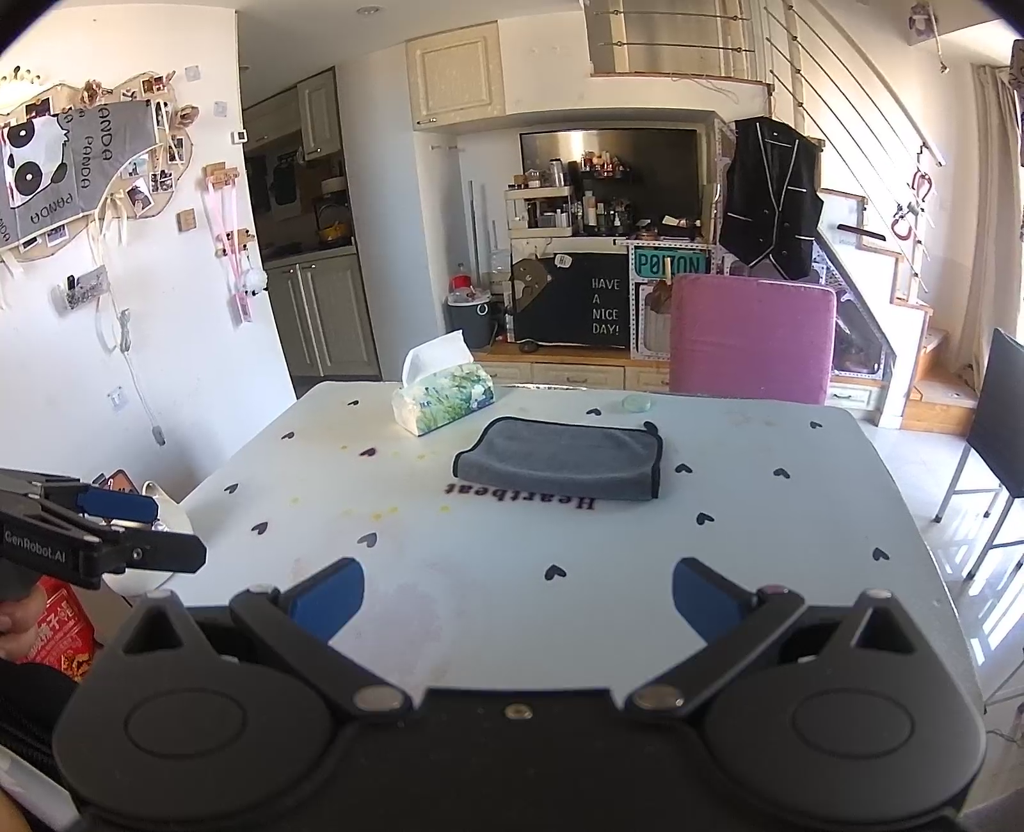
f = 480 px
Tell me the move, in the camera's own directions (left/right, up/down, forward/back), that brings the grey towel near (549, 457) to where the tissue box near (442, 397) is. Answer in metres.
0.182 m to the left, then 0.104 m up, then 0.102 m forward

Is the 0.2 m finger gap too small to fit the tissue box near (442, 397)?
no

